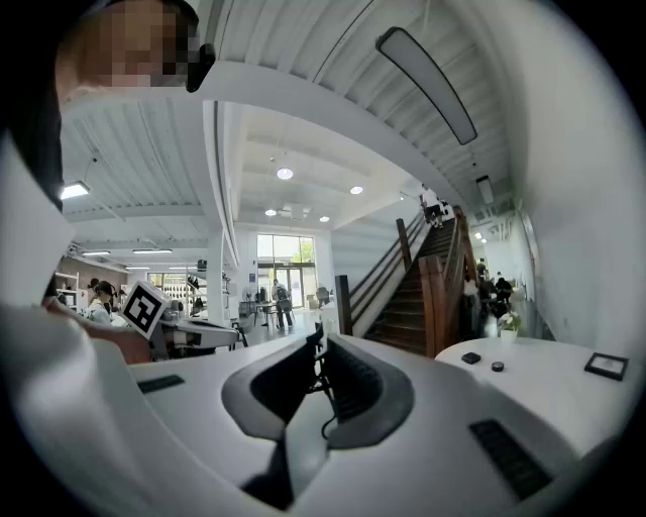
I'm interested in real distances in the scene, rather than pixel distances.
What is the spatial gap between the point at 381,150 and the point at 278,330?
4412 millimetres

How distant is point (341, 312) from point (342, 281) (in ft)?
1.547

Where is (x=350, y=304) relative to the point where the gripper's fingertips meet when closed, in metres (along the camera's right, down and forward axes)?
(0.414, 0.670, 2.270)

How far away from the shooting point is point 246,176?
5035mm

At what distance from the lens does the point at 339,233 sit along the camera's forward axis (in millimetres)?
2571

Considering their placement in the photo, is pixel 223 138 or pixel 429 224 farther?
pixel 429 224

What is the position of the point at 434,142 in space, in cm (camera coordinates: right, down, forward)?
(129.8, -139.2, 131.0)

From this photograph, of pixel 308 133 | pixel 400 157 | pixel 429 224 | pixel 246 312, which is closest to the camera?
pixel 400 157

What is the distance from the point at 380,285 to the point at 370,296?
12.62 inches

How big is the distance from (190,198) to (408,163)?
3.093 m

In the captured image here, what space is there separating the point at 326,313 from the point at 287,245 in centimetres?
551.2

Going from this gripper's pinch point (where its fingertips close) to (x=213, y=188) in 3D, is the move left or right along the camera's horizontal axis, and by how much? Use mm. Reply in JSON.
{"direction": "left", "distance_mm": 1340}

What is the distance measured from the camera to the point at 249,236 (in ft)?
22.548

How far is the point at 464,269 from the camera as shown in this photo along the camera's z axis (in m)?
2.163

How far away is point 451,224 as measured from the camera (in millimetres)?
3653

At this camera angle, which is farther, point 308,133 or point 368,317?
point 308,133

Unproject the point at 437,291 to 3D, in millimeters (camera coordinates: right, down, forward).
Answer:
(912, 258, 1062)

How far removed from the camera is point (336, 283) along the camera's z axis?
2.289 meters

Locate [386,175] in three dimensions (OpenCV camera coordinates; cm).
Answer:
(256.3, -357.6, 570.4)

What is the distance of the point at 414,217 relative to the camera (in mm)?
4263

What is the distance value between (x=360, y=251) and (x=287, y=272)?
16.858ft

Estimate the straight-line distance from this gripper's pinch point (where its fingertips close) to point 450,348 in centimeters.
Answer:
88.2

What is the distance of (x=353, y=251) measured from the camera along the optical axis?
2648mm

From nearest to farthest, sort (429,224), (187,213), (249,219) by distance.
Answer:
1. (187,213)
2. (429,224)
3. (249,219)

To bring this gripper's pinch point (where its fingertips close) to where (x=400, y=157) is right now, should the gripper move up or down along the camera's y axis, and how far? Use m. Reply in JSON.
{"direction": "up", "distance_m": 1.193}

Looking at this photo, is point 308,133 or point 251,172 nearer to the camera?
point 308,133

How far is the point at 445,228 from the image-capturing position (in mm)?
3724
